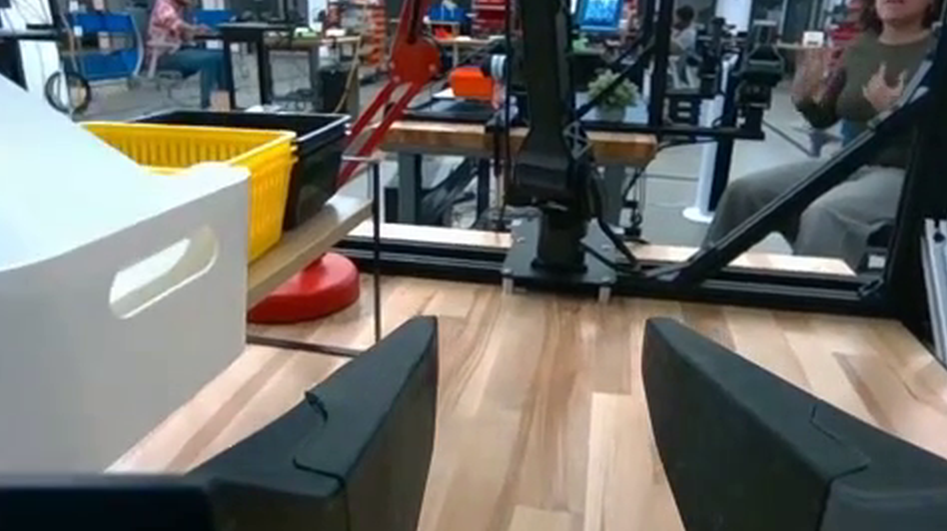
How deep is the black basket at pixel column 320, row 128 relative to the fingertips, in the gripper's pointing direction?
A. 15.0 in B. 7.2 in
A.
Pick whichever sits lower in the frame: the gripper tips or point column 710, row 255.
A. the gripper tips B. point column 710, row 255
A.
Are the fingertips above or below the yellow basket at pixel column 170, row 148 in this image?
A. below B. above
A.
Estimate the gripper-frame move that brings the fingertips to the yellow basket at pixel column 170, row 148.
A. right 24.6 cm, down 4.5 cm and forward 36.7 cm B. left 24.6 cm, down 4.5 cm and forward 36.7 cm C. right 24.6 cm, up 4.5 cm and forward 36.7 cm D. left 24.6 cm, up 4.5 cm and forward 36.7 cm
B.
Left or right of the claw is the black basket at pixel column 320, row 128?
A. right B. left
B.
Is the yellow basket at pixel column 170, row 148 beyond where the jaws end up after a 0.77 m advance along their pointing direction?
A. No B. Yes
A.
